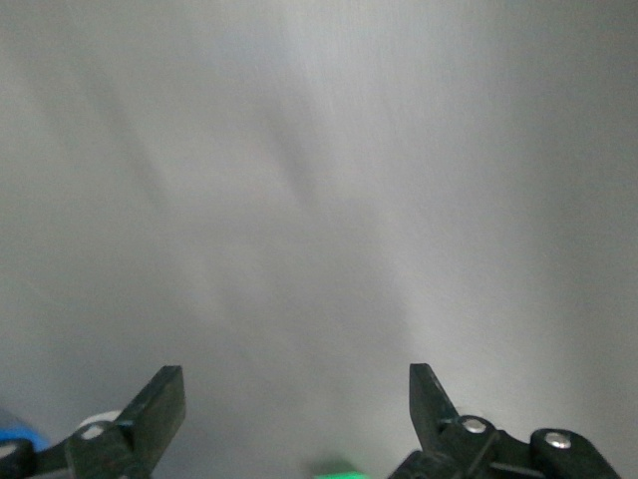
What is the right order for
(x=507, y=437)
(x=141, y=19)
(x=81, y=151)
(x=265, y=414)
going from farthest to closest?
(x=265, y=414), (x=81, y=151), (x=141, y=19), (x=507, y=437)

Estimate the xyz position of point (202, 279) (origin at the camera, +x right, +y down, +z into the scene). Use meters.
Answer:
(-0.083, 0.025, 0.267)

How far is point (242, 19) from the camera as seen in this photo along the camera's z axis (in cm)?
22.3

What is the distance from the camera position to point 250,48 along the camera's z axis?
226mm

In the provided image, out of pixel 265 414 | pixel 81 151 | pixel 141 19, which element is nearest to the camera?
pixel 141 19

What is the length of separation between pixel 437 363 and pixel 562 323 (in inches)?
3.52

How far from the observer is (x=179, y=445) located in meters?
0.307

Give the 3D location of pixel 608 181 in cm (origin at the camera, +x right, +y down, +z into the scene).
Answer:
(17.7, -3.9, 23.7)

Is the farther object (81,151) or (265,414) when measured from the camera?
(265,414)

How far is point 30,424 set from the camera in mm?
309

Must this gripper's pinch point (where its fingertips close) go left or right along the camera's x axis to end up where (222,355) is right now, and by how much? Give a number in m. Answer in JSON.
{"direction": "left", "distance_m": 0.063}

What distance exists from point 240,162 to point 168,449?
9.36 inches

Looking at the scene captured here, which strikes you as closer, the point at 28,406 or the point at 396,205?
the point at 396,205

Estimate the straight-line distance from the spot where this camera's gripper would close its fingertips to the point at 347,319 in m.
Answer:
0.110

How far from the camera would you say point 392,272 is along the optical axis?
0.259m

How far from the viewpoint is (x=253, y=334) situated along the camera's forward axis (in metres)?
0.277

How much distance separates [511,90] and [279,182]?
14.9cm

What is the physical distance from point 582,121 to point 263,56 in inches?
7.62

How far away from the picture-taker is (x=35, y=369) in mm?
294

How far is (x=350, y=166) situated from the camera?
9.53 inches

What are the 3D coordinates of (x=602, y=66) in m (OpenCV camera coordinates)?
(0.161, -0.102, 0.220)

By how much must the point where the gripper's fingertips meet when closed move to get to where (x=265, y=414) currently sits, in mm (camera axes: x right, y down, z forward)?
(-33, 69, 131)

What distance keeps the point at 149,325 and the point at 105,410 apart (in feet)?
0.288

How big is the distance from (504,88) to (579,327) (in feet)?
0.555

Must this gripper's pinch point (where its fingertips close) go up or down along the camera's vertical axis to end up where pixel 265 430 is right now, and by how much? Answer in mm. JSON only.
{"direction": "down", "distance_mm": 83}

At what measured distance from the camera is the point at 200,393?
0.293 m
